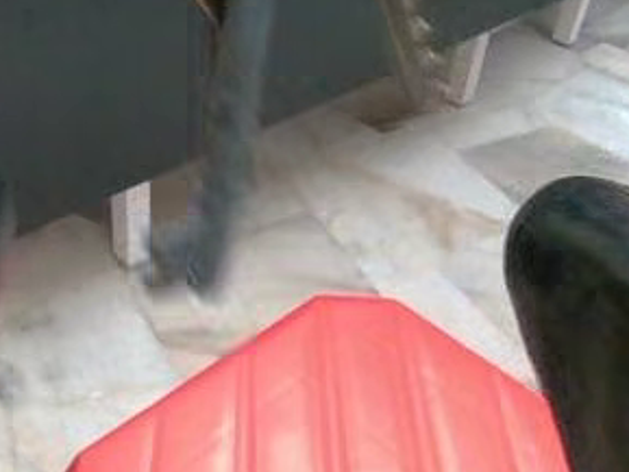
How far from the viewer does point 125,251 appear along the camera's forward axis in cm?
123.1

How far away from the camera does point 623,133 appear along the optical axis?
1.680 metres

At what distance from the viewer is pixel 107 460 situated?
0.477m

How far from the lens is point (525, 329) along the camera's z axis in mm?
106

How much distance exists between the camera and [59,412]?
3.419ft

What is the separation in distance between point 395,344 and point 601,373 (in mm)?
483

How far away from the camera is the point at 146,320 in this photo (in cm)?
117.5

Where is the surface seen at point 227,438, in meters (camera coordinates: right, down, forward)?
(-0.050, 0.112, 0.496)

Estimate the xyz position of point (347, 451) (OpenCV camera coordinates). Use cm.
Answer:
(1.6, 11.7, 50.0)

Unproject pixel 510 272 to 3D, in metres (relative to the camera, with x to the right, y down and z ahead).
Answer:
(0.023, 0.004, 0.109)

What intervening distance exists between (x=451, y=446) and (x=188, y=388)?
15.2 cm

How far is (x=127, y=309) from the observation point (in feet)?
3.884

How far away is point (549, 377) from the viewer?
100mm

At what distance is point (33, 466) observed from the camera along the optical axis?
980 millimetres
